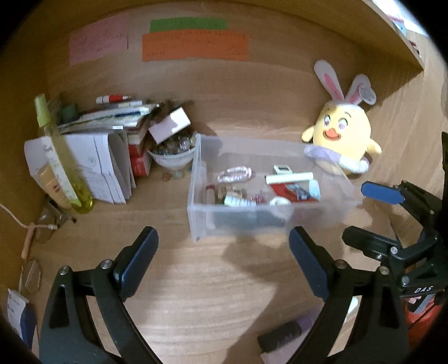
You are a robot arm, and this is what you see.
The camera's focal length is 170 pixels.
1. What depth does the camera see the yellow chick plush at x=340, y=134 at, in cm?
29.7 centimetres
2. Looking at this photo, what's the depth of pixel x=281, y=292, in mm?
177 millimetres
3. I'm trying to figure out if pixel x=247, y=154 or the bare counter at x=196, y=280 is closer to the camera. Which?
The bare counter at x=196, y=280
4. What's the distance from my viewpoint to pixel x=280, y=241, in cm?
23.6 centimetres
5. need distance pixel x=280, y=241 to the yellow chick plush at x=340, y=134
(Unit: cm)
25.9 centimetres
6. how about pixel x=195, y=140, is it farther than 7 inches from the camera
Yep
